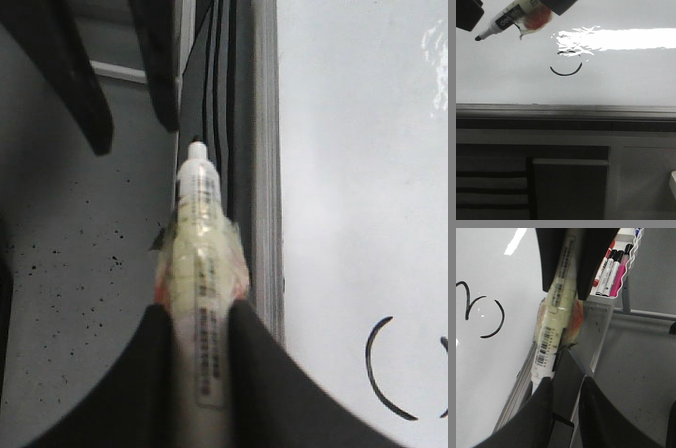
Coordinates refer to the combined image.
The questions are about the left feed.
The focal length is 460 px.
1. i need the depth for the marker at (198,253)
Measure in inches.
4.6 in
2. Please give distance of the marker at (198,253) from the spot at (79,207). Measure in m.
1.065 m
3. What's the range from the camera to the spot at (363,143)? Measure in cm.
28.3 cm
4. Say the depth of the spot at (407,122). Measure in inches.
10.7 in
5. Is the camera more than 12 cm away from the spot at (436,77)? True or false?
true
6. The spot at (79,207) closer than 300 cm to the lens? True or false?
true
